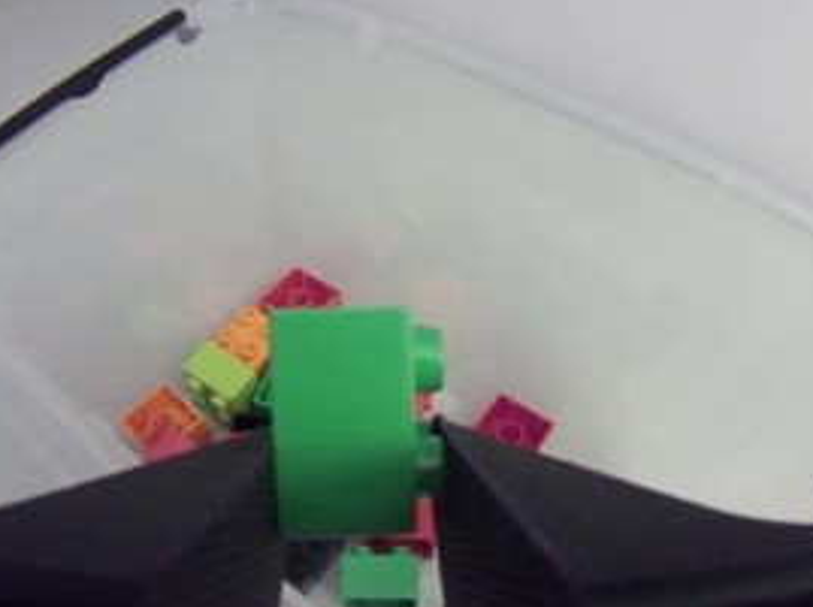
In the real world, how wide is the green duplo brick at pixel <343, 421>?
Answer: approx. 2.1 cm
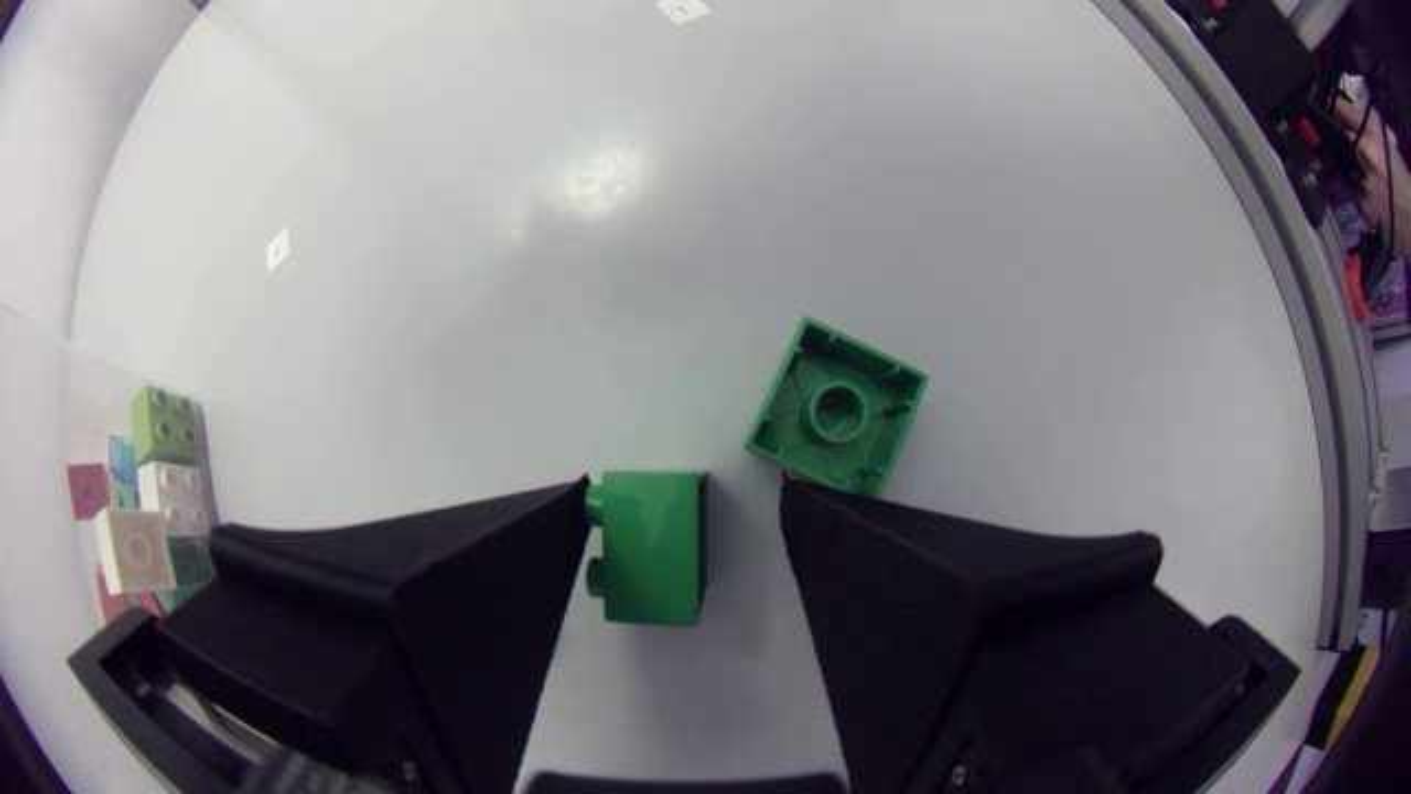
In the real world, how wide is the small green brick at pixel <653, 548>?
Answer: approx. 2.2 cm
